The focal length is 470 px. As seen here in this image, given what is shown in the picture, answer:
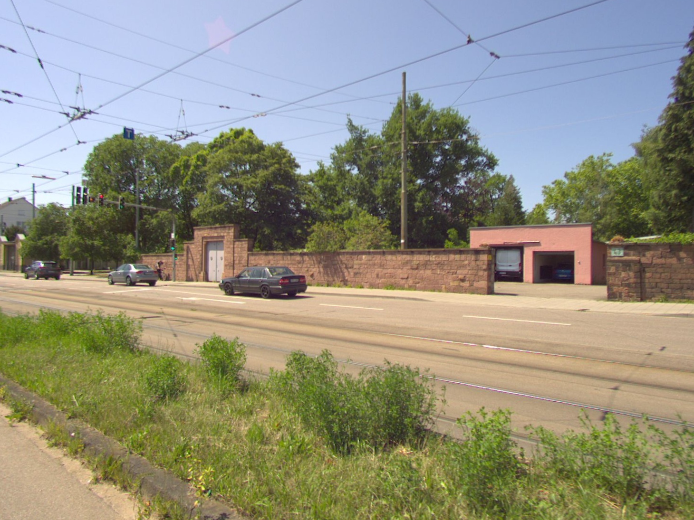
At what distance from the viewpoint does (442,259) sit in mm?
21519

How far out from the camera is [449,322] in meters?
13.3

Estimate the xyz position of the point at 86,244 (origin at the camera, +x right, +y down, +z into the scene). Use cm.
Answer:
(-2914, -167, 5222)

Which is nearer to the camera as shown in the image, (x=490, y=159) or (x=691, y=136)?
(x=691, y=136)

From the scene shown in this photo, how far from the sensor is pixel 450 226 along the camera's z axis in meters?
43.5

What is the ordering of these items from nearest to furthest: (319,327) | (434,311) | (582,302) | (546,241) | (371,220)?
(319,327) < (434,311) < (582,302) < (371,220) < (546,241)

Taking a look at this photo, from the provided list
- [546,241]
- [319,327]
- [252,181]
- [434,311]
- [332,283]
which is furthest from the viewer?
[252,181]

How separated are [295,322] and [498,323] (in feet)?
17.9

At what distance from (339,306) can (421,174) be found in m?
26.0

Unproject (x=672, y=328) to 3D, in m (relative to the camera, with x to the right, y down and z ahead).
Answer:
(7.77, 1.59, 11.60)

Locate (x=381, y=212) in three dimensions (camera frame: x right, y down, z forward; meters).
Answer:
(3.26, -4.33, 44.85)

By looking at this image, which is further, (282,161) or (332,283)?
(282,161)

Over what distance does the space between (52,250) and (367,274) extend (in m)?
53.7

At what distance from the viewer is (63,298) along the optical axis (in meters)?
21.8

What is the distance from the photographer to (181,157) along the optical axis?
48.5m

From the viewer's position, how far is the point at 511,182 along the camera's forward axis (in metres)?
65.7

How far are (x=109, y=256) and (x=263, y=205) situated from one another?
90.5 ft

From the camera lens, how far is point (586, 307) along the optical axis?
1574 cm

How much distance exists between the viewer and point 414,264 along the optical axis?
22.5m

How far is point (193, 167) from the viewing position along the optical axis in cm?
4354

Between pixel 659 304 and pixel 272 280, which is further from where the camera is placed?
pixel 272 280

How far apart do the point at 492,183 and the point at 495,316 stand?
200ft

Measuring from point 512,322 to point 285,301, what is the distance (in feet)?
32.9
